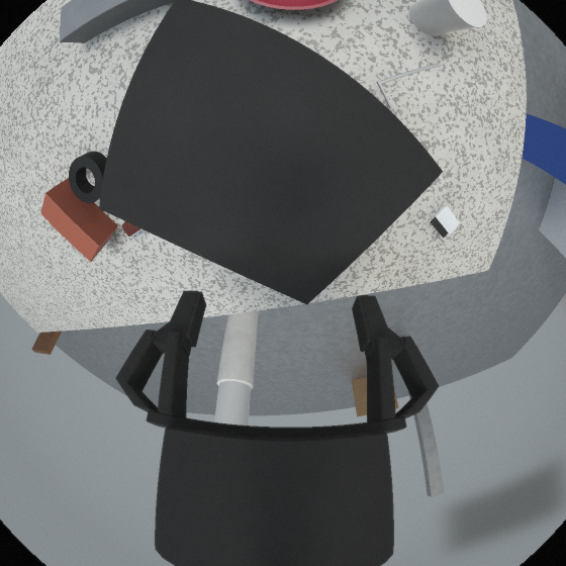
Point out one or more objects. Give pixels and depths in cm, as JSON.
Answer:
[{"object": "hex key", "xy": [399, 76], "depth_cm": 12.3}, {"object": "box", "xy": [258, 153], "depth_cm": 14.3}, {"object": "plug", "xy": [132, 229], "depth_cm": 22.5}, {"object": "block", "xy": [77, 220], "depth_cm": 17.6}]

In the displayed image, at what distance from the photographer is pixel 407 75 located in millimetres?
122

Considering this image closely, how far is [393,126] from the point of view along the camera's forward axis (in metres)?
0.124

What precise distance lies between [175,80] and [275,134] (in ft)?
0.274

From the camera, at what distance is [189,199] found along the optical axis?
166 millimetres

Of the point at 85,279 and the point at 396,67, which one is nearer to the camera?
the point at 396,67

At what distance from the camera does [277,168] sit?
0.496 feet

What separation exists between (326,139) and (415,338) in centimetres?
245.6

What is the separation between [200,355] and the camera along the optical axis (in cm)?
223.8

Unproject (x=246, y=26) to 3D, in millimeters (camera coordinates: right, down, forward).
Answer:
(-23, -160, 77)

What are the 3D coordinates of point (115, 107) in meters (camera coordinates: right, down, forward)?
(-0.163, -0.171, 0.134)

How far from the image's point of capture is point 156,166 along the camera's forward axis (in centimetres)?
14.3

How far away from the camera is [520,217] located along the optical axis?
40.83 inches

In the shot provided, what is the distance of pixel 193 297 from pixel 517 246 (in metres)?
2.374

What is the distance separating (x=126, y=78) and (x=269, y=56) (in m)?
0.146

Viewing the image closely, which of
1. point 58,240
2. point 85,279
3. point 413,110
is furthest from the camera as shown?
point 85,279

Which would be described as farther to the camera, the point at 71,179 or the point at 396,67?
the point at 71,179

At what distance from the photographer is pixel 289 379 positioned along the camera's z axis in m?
2.649
